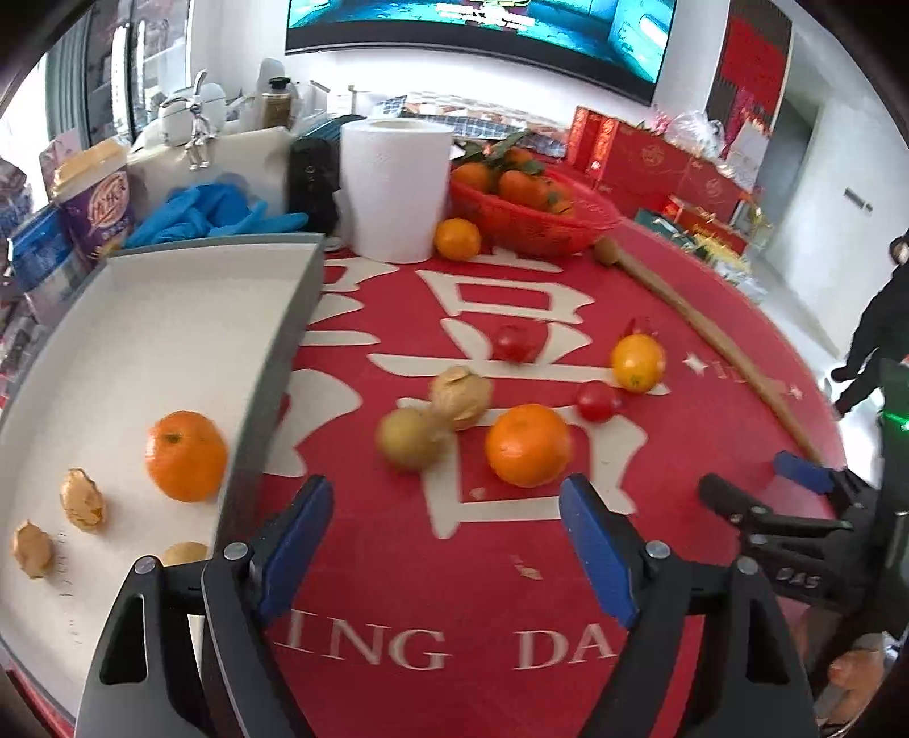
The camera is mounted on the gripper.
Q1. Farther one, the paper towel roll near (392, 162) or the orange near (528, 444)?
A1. the paper towel roll

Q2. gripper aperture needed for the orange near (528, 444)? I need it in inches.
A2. 1.3 in

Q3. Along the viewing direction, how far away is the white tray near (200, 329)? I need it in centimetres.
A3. 17.3 cm

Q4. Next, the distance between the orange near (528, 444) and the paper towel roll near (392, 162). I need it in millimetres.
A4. 182 mm

